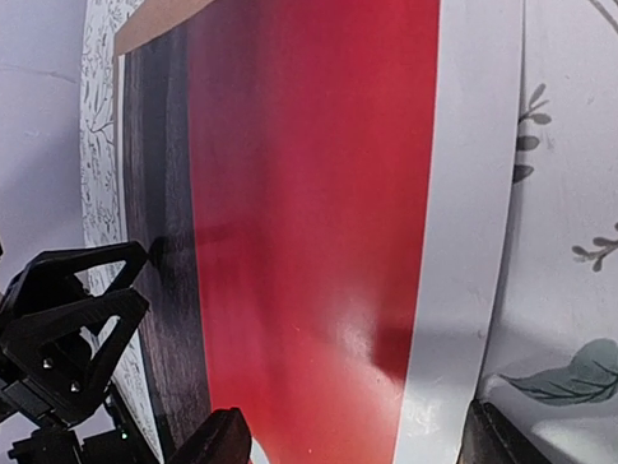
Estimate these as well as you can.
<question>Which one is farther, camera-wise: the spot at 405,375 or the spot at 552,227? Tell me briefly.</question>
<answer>The spot at 405,375.</answer>
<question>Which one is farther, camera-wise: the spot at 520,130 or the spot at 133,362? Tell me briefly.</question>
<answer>The spot at 133,362.</answer>
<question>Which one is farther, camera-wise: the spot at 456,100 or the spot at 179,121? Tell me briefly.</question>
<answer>The spot at 179,121.</answer>
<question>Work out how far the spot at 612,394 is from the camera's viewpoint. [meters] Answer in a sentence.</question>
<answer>The spot at 612,394 sits about 0.067m away.</answer>
